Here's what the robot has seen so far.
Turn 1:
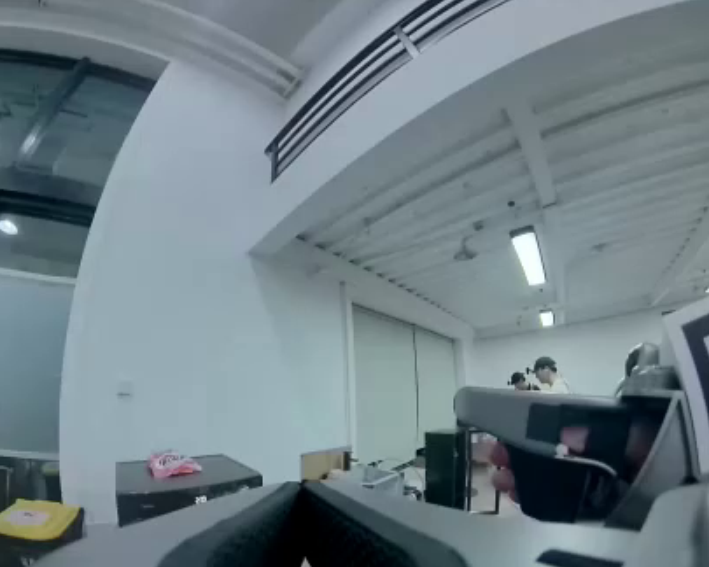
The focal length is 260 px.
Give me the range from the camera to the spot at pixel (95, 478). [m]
0.72 m.
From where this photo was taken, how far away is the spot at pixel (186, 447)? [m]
1.18 m.
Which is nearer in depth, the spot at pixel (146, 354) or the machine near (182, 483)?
The machine near (182, 483).
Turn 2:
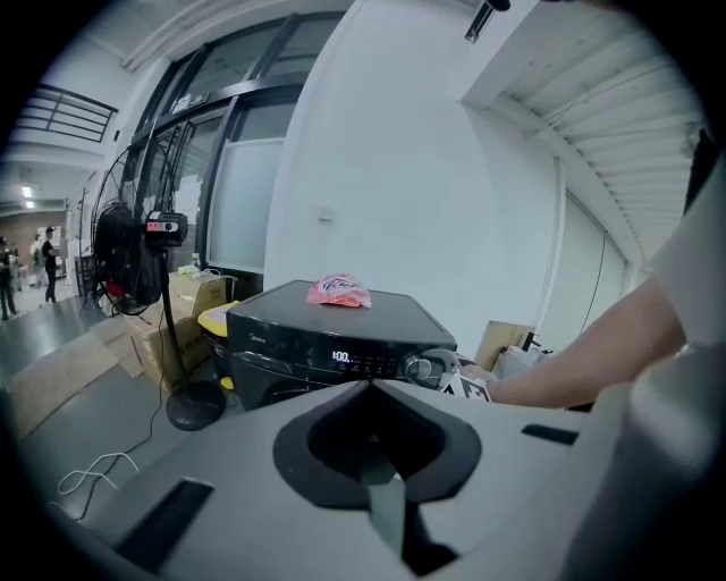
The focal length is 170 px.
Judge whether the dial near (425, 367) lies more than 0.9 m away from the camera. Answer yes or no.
No.
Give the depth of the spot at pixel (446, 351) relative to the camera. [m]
0.31 m.
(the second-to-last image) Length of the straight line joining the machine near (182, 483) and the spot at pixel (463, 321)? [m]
5.07 m.
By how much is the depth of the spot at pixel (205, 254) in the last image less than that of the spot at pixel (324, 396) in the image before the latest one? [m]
0.82 m.
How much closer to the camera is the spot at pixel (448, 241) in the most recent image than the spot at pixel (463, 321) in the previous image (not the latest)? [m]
3.95 m.
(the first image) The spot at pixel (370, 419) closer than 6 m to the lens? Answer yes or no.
Yes.
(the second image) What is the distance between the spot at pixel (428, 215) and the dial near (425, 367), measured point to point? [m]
0.94 m.
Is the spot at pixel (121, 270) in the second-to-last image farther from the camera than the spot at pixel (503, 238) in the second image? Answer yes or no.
Yes.
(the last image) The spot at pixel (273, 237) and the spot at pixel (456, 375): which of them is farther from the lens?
The spot at pixel (273, 237).
